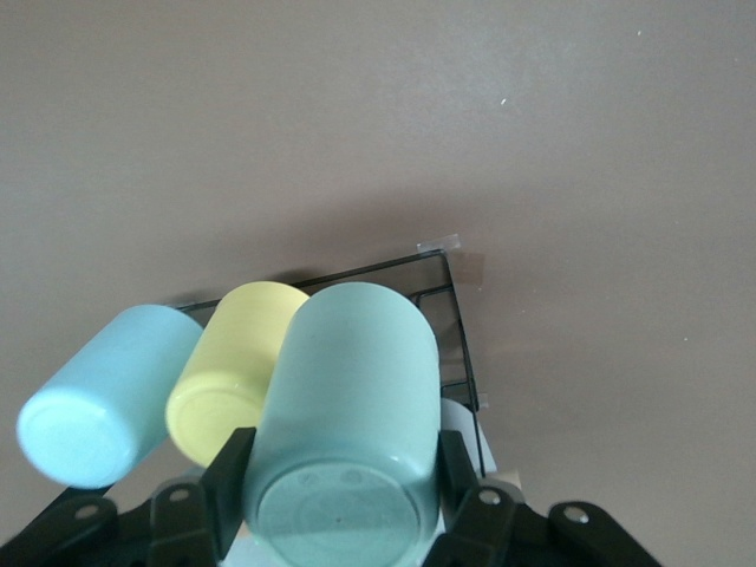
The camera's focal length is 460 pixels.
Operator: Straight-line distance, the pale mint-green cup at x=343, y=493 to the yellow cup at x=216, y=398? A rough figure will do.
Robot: 4 inches
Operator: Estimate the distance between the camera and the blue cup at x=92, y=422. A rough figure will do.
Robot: 8 inches
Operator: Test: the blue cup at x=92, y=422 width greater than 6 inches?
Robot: No
